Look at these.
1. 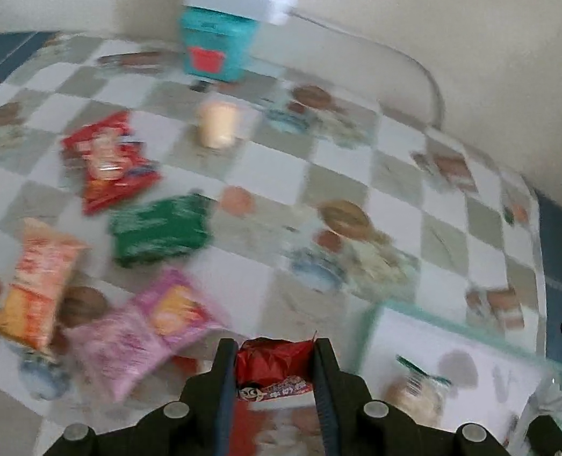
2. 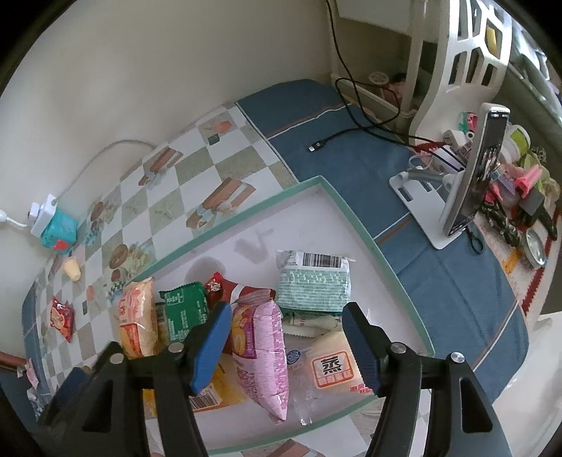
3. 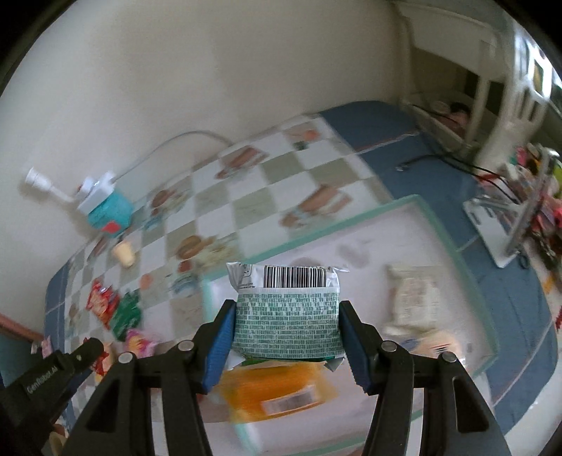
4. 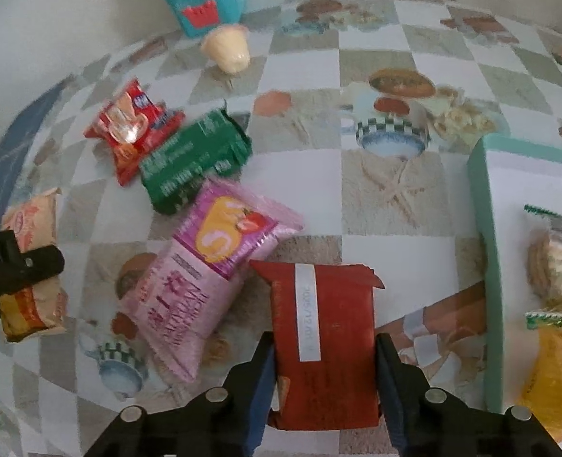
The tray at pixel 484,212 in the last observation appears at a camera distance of 13 centimetres.
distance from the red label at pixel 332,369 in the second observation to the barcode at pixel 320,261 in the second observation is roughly 9 centimetres
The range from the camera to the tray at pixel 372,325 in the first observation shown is 23 centimetres.
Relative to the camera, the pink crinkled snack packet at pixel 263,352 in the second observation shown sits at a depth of 14 centimetres.
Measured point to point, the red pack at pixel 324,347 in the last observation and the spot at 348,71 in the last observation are 21 centimetres apart.
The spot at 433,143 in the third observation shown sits 30 centimetres from the camera.
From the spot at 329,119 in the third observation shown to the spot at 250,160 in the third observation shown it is 19 centimetres.
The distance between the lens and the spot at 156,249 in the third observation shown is 33 centimetres.
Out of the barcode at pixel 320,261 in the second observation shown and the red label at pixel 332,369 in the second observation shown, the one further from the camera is the barcode.
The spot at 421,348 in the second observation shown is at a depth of 17 centimetres.
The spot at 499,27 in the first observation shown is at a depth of 27 centimetres.
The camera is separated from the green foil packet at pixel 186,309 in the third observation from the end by 18 centimetres.
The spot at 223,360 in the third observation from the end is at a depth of 19 centimetres.
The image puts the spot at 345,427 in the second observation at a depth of 16 centimetres.
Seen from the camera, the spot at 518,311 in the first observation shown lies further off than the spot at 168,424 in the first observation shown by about 24 centimetres.
